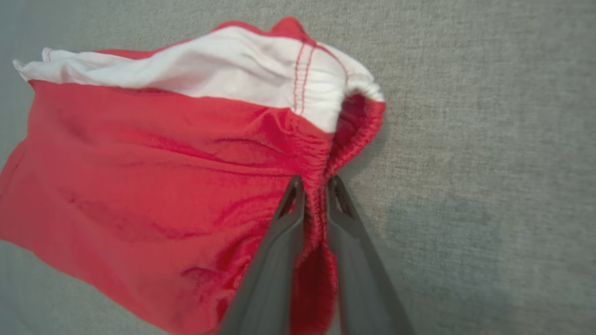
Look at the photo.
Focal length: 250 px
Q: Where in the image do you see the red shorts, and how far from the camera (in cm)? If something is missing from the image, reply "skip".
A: column 161, row 157, 14.3 cm
